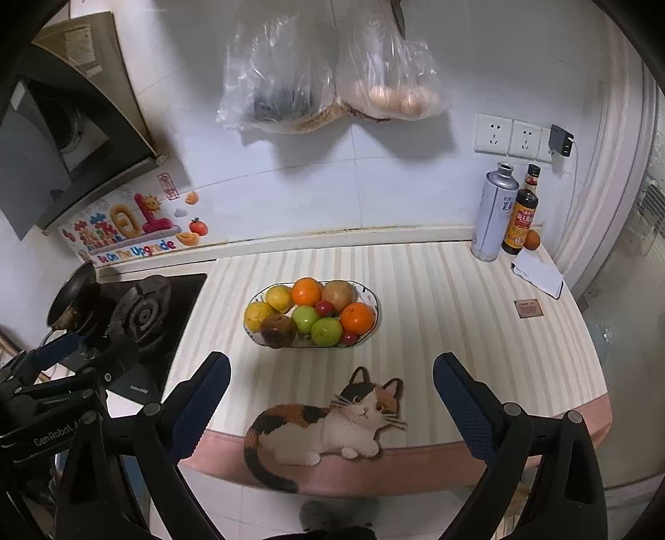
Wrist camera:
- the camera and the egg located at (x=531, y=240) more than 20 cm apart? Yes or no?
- yes
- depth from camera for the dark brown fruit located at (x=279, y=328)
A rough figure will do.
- 43 cm
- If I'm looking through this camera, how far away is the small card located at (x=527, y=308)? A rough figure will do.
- 45 cm
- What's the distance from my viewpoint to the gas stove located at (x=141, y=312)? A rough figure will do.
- 59 cm
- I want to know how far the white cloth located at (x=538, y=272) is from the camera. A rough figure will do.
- 49 cm
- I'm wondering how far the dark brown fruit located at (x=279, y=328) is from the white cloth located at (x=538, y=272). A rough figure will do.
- 62 cm
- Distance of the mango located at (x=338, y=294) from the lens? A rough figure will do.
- 48 cm
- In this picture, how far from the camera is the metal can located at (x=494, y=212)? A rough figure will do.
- 46 cm
